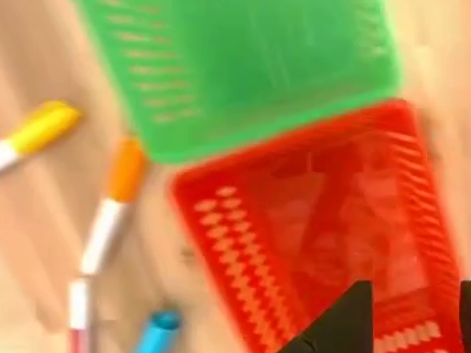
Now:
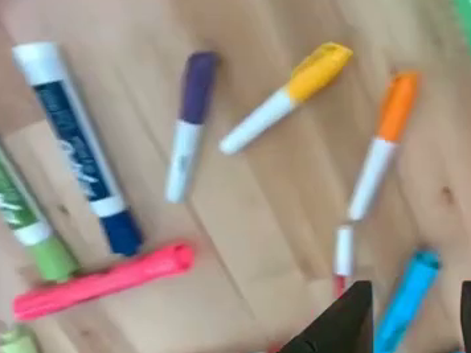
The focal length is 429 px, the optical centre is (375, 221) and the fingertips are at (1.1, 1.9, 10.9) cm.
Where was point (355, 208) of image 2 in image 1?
[88, 263]
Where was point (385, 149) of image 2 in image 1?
[116, 208]
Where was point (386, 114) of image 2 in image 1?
[113, 175]
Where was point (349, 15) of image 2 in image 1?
[80, 76]
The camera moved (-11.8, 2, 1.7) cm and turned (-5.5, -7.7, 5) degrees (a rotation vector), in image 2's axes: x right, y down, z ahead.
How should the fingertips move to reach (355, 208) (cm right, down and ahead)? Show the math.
Same point in image 1: (88, 263)
Lens distortion: small
With the camera's turn undone = (88, 263) rotated by (5.5, 7.7, -5) degrees = (169, 241)
Disparity in x = 169 − 355 = -186 px
Pixels from centre = 169 − 375 = -206 px
Depth = (focal length × move right − pixels from centre × move ahead) ÷ disparity = (429 × (-11.8) − (-206) × 1.7) ÷ (-186) = (-5062.2 − (-350.2)) ÷ (-186) = -4712 ÷ (-186) = 25.3 cm
Right of the camera = (x − centre x) × depth ÷ focal length = (355 − 375) × 25.3 ÷ 429 = -1.2 cm
Down from the camera = (y − centre y) × depth ÷ focal length = (208 − 221) × 25.3 ÷ 429 = -0.8 cm
Offset = (right, down, depth) − fingertips = (-1.2, -0.8, 25.3) − (1.1, 1.9, 10.9) = (-2.3, -2.7, 14.4) cm
Would closing now pinch that exact spot? no
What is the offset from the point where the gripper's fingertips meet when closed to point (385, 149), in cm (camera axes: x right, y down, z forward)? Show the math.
Same point in image 1: (116, 208)
Lens distortion: small
With the camera's turn undone = (116, 208) rotated by (5.5, 7.7, -5) degrees = (186, 188)
Disparity in x = 186 − 385 = -199 px
Pixels from centre = 186 − 375 = -189 px
Depth = (focal length × move right − pixels from centre × move ahead) ÷ disparity = (429 × (-11.8) − (-189) × 1.7) ÷ (-199) = (-5062.2 − (-321.3)) ÷ (-199) = -4740.9 ÷ (-199) = 23.8 cm
Right of the camera = (x − centre x) × depth ÷ focal length = (385 − 375) × 23.8 ÷ 429 = 0.6 cm
Down from the camera = (y − centre y) × depth ÷ focal length = (149 − 221) × 23.8 ÷ 429 = -4.0 cm
Offset = (right, down, depth) − fingertips = (0.6, -4.0, 23.8) − (1.1, 1.9, 10.9) = (-0.5, -5.9, 12.9) cm
Would closing now pinch that exact spot? no
